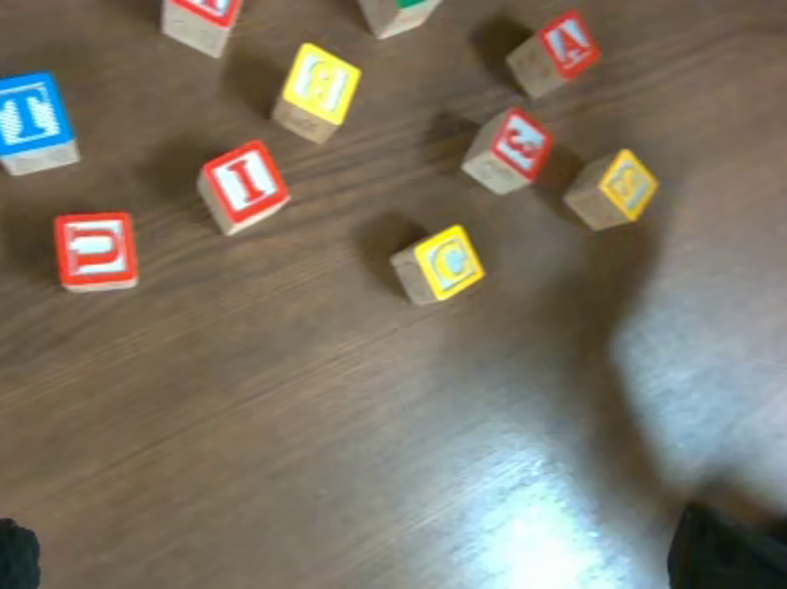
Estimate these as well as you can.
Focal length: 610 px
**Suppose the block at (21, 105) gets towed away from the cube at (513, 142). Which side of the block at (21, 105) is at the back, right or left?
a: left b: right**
b

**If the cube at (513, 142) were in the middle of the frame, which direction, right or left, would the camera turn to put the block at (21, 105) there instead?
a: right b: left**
b

